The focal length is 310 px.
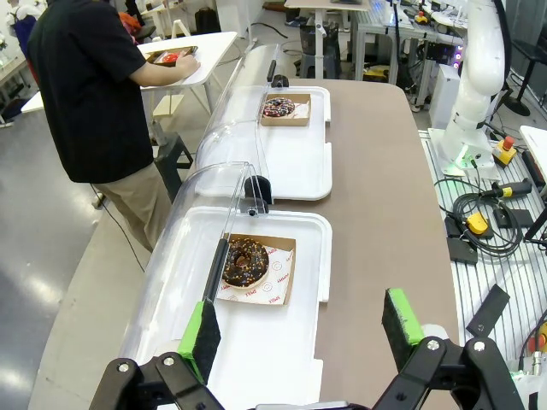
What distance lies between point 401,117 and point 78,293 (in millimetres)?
1814

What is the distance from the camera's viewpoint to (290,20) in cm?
374.3

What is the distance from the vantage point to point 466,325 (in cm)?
58.5

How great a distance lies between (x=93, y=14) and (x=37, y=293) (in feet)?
5.66

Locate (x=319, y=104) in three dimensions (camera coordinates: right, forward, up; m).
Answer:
(0.134, 0.857, 0.303)

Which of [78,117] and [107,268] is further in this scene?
[107,268]

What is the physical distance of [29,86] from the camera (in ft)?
11.74

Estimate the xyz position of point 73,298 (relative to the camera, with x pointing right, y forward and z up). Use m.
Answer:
(-1.149, 1.488, -0.515)

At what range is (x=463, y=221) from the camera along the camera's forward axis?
0.73 m

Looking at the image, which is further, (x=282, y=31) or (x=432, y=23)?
(x=282, y=31)

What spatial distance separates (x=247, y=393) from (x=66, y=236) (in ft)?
6.33

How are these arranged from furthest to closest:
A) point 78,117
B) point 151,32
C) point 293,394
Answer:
point 151,32 > point 78,117 > point 293,394

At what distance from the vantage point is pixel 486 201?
780mm

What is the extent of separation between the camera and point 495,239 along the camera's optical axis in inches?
27.73

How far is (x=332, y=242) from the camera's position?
22.90 inches

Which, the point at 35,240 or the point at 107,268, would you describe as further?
the point at 35,240

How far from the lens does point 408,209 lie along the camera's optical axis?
2.027 ft

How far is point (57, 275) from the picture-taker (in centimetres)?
159.1

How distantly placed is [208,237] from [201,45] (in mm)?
1119

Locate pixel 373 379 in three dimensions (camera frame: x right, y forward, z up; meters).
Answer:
(0.158, 0.418, -0.267)

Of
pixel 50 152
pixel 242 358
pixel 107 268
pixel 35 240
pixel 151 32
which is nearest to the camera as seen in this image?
pixel 242 358

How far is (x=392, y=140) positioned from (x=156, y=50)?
4.069 ft

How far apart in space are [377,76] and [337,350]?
2481mm
